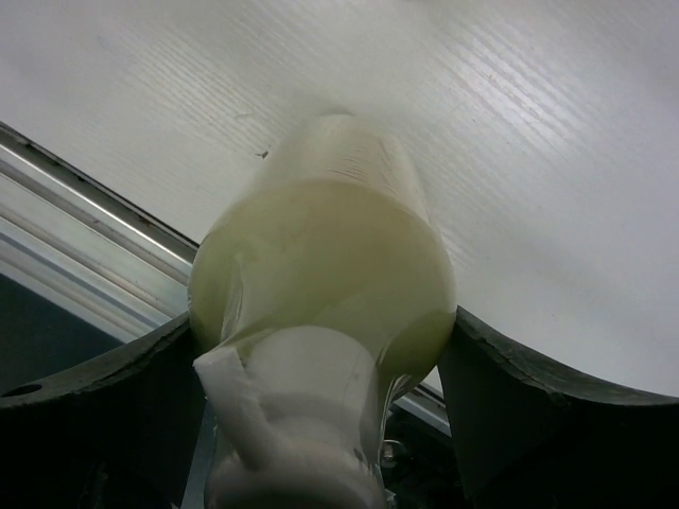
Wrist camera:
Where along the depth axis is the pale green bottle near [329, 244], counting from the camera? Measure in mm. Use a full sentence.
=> In camera coordinates, the pale green bottle near [329, 244] has a depth of 110 millimeters.
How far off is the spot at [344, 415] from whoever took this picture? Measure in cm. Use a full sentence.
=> The depth of the spot at [344, 415] is 8.8 centimeters.
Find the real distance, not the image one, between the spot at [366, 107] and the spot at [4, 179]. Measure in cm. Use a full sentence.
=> The distance from the spot at [366, 107] to the spot at [4, 179] is 22.3 centimeters.
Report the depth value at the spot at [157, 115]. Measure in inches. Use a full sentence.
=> From where the picture was taken, the spot at [157, 115] is about 9.1 inches away.
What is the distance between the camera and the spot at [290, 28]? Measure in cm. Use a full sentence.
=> Seen from the camera, the spot at [290, 28] lies at a depth of 21.2 centimeters.
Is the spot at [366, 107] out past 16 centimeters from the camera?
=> yes
